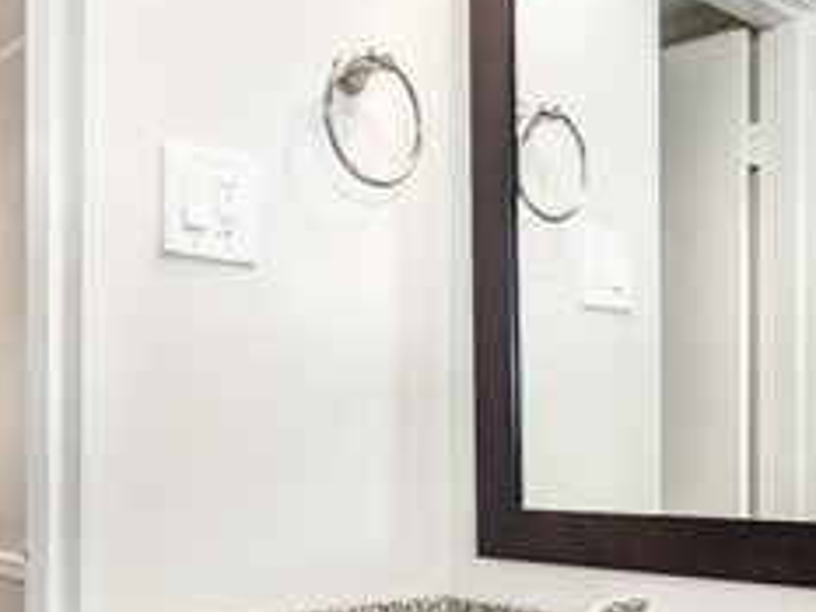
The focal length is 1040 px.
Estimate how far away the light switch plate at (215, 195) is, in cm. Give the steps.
Opposite edges: (210, 148), (210, 262)
True size ≈ 12.6 cm
Size in the image = 262 - 148 = 114 px
Depth = focal length * true size / size in the image = 1040 * 12.6 / 114 = 114.9 cm
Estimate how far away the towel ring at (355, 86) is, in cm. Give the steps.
Opposite edges: (372, 47), (372, 190)
True size ≈ 17.4 cm
Size in the image = 190 - 47 = 143 px
Depth = focal length * true size / size in the image = 1040 * 17.4 / 143 = 126.5 cm
